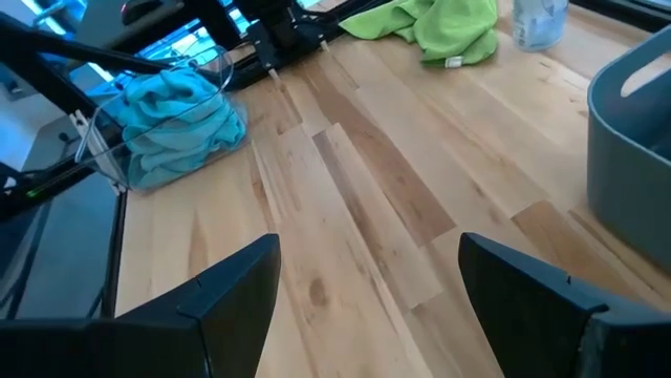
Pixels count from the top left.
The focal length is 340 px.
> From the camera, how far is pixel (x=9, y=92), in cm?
261.4
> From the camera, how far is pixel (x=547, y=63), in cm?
42.1
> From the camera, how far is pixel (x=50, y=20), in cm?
255.3
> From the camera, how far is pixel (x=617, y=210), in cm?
25.6
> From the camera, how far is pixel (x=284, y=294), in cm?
35.4
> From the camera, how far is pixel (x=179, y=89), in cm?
48.0
